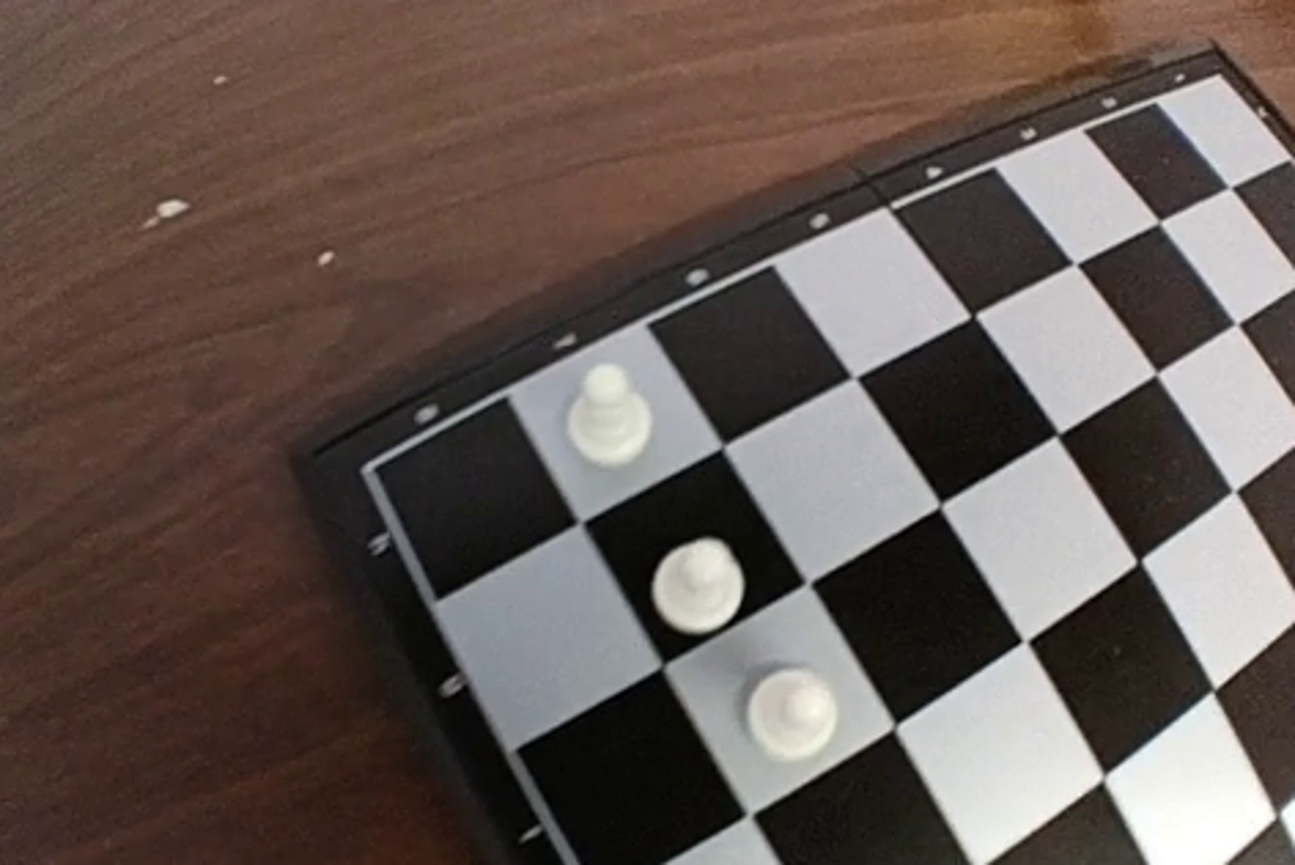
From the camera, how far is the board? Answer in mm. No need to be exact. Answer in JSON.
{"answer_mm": 180}

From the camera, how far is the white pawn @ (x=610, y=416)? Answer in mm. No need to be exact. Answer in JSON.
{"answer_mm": 174}

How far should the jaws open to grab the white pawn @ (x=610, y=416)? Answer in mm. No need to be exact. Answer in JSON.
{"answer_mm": 16}

